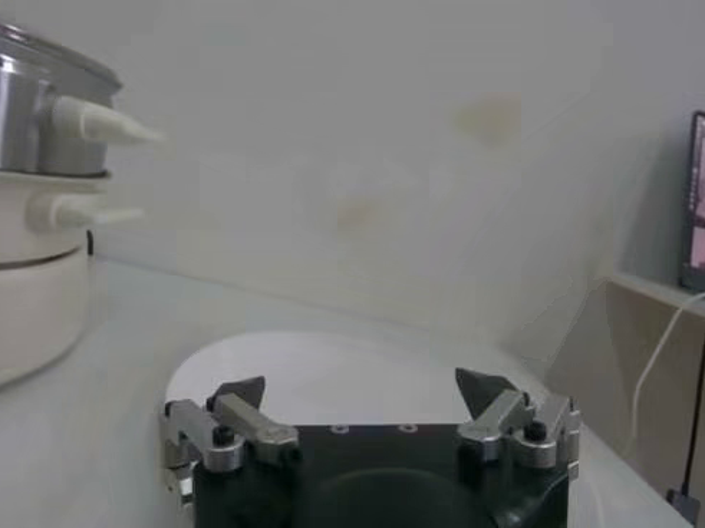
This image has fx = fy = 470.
the surface at (358, 191) depth (from camera):
0.69 m
estimated depth of the surface at (682, 478):
0.52 m
depth to the surface at (307, 154):
0.68 m
the surface at (648, 55) distance to camera:
0.71 m
range to the surface at (71, 93):
0.30 m
estimated depth of the surface at (158, 491):
0.26 m
range the surface at (491, 286) to the surface at (71, 93):
0.60 m
spatial distance the surface at (158, 491) to the surface at (648, 55):
0.83 m
